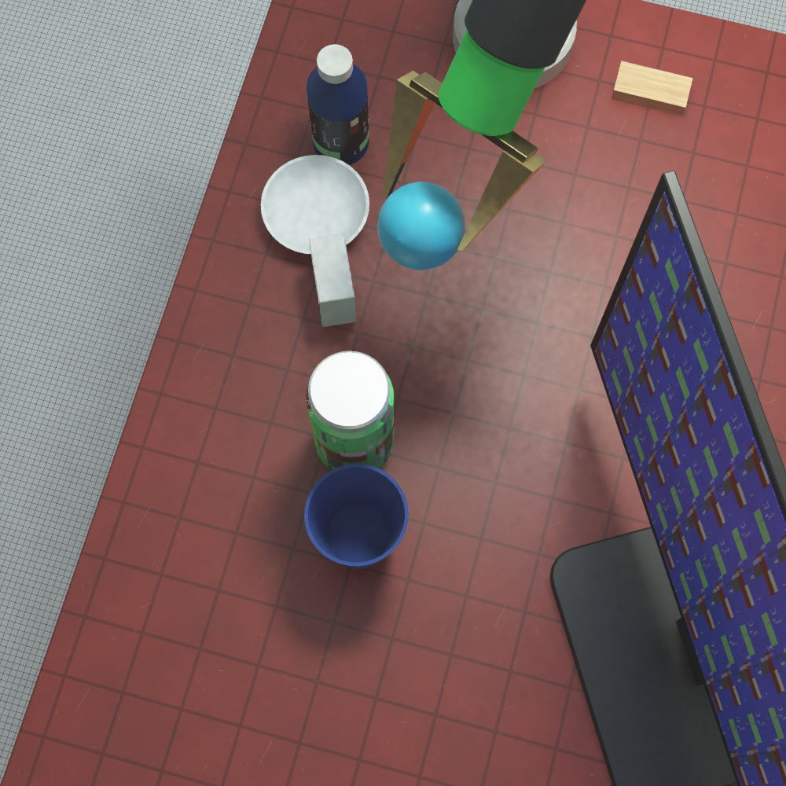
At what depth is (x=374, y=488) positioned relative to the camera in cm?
112.9

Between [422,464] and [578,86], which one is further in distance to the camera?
[578,86]

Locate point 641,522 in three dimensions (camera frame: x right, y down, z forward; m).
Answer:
(0.215, 0.112, 1.170)

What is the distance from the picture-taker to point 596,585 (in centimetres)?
114.3

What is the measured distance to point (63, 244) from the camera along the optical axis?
2121 millimetres

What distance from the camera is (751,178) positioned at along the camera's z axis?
126.6 centimetres

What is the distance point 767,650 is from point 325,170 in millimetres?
615

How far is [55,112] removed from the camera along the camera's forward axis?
219.0 centimetres

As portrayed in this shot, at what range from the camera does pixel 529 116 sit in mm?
1286

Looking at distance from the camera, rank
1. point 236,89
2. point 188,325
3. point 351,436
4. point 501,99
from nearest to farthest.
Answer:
point 501,99, point 351,436, point 188,325, point 236,89

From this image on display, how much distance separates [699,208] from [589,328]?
0.523 feet

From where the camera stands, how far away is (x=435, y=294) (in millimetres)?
1232

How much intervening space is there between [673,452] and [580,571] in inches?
8.36

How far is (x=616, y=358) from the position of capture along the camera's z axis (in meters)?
1.060

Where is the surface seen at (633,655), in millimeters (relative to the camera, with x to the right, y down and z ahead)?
(200, 219, 1126)

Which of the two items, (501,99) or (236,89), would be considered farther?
(236,89)

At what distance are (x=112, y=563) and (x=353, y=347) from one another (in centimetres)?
28.3
